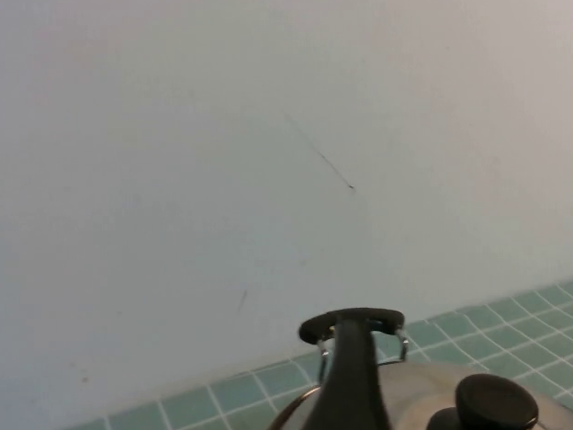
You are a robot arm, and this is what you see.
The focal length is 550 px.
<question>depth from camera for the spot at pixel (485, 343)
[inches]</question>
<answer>I'd estimate 28.3 inches.</answer>
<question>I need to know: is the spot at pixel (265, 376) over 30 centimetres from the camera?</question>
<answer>Yes</answer>
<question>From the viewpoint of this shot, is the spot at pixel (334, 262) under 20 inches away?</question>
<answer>No</answer>
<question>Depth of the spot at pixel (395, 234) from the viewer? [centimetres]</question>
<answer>About 66.3 centimetres.</answer>
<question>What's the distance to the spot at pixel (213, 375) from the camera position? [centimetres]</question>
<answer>Looks like 58.9 centimetres.</answer>
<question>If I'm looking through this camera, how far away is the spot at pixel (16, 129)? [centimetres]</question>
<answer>41.0 centimetres or so.</answer>
